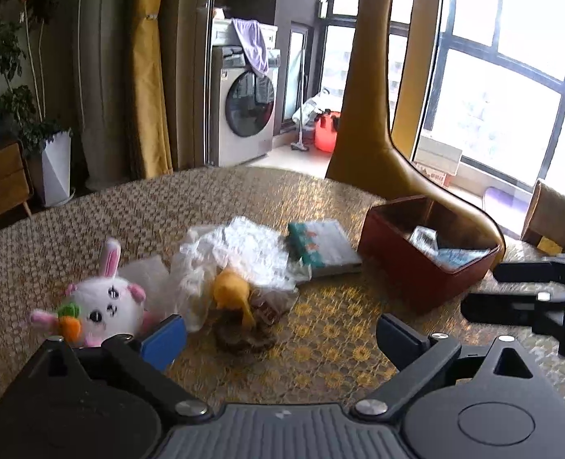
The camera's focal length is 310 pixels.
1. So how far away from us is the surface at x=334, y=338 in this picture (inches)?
13.3 in.
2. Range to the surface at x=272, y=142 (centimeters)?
Around 231.2 cm.
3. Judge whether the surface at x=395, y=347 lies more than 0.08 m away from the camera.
yes
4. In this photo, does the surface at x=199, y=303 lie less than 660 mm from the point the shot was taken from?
yes
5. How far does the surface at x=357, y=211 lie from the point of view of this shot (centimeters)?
Approximately 60.5 cm.
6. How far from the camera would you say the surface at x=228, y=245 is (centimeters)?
The depth is 38.8 cm.
